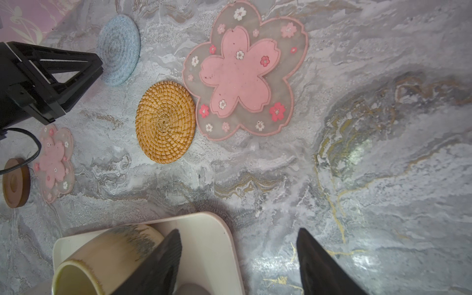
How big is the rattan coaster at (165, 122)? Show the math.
Actual size: about 10.8 cm
Opposite edges: (165, 80), (165, 163)
Size in pixels = 163 - 80 = 83 px
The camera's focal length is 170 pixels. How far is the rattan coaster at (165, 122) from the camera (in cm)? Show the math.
Depth = focal length * actual size / size in pixels = 170 * 10.8 / 83 = 22.1 cm
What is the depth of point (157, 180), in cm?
24.1
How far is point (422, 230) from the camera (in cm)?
13.5
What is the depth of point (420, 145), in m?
0.136
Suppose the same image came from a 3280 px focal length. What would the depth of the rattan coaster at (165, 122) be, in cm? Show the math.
Depth = focal length * actual size / size in pixels = 3280 * 10.8 / 83 = 426.8 cm
